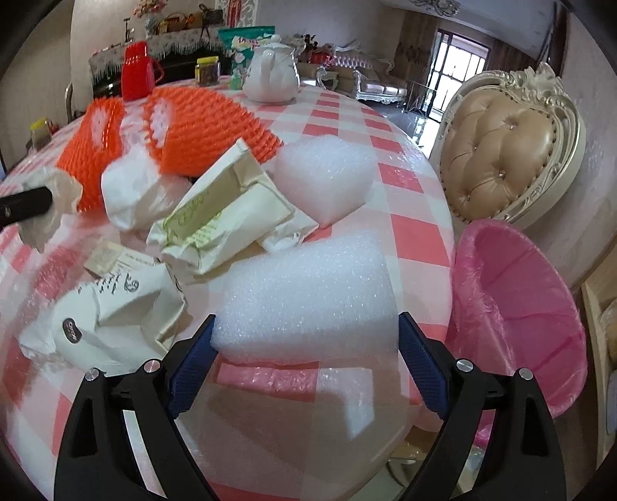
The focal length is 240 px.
Report the depth value at pixel (124,278). Measure in cm. Leave out the unit.
8.9
For this image, is pixel (341,68) less than 120 cm away from the camera? (Y/N)
N.
Is pixel (376,127) in front of pixel (344,398), as seen from the camera? (Y/N)
N.
Taking depth into account, what's the distance between pixel (344,398) and pixel (348,157) in cm? Leave out the unit.
17.4
What distance separates pixel (264,314) from pixel (124,278) in cm? Leave out the unit.
7.3
How far are pixel (341,68) and pixel (324,246) from each other in cm? Leave out the unit.
411.4
Which is more close to camera, pixel (348,157) or pixel (264,314)?
pixel (264,314)
Can you tell how far pixel (324,246) is from the camera in cm? Leave out the unit.
11.4
